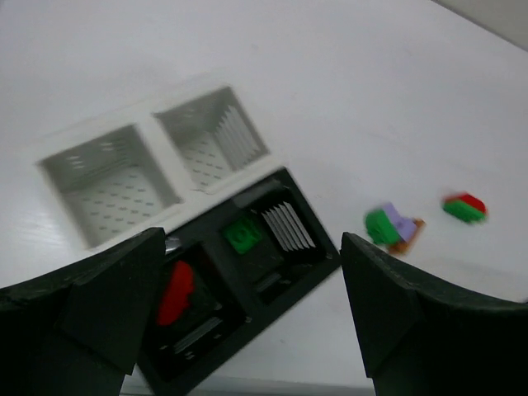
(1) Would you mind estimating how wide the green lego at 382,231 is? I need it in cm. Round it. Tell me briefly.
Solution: The green lego at 382,231 is roughly 3 cm across.
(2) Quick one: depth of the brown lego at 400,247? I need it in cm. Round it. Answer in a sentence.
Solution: The picture puts the brown lego at 400,247 at a depth of 45 cm.
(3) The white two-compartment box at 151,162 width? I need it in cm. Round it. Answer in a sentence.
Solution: The width of the white two-compartment box at 151,162 is 10 cm.
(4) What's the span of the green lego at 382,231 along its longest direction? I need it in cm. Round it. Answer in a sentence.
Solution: Along its longest axis, the green lego at 382,231 measures 5 cm.
